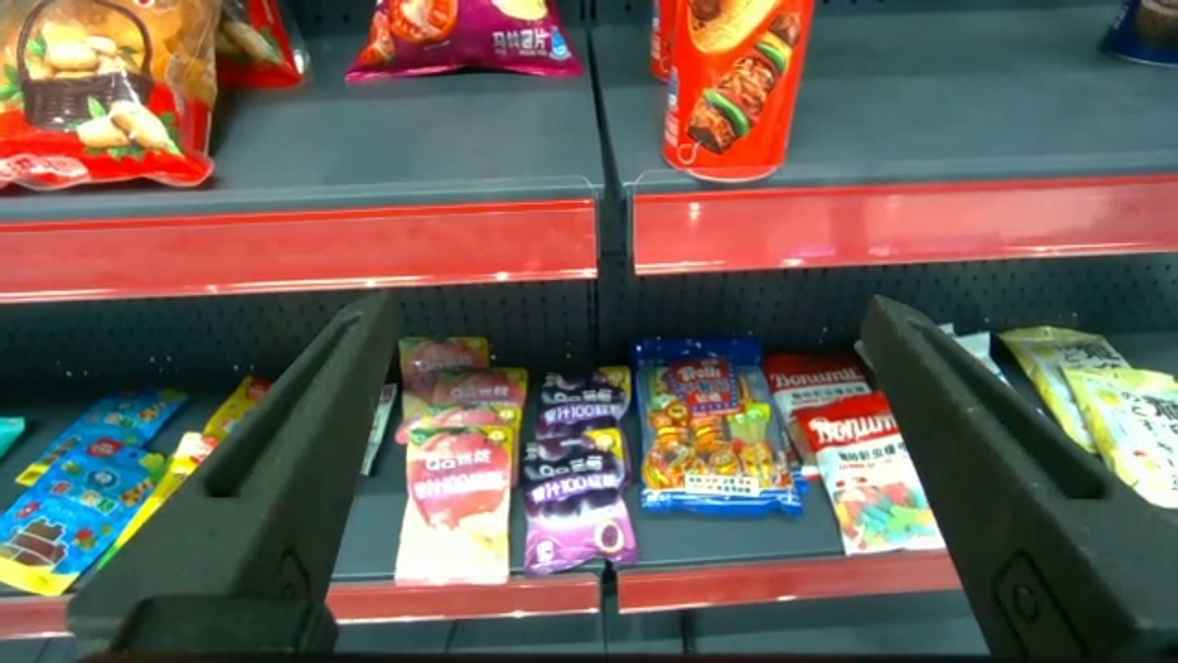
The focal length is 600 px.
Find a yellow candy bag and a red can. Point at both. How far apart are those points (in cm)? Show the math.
Yellow candy bag: pixel (1053, 350), depth ~ 76.7 cm
Red can: pixel (739, 43), depth ~ 26.0 cm
Offset in the image plane ~ 55.1 cm
Depth offset = 76.7 - 26.0 = 50.7 cm
Straight-line distance = sqrt(offset in the image plane**2 + depth offset**2) = sqrt(55.1**2 + 50.7**2) = 74.9 cm
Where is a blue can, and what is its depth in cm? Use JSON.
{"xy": [1143, 34], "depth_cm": 42.4}
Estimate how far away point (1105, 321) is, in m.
0.82
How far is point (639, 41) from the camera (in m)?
0.48
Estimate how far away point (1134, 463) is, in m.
0.64
